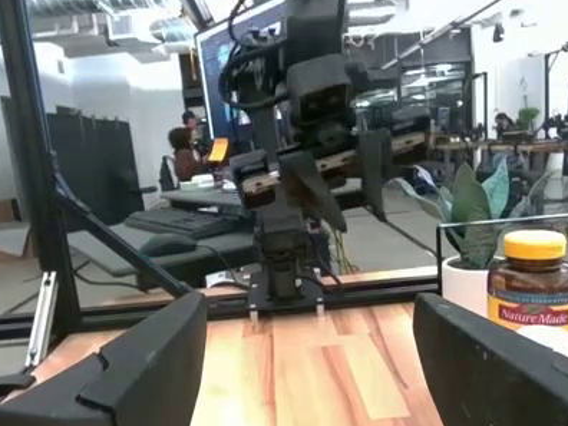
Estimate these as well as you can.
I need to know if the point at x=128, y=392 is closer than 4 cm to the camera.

No

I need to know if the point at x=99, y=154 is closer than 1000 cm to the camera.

Yes

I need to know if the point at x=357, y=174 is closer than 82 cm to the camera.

Yes

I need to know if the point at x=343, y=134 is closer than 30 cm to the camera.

No

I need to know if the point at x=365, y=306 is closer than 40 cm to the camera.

No

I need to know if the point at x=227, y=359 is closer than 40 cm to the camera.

No

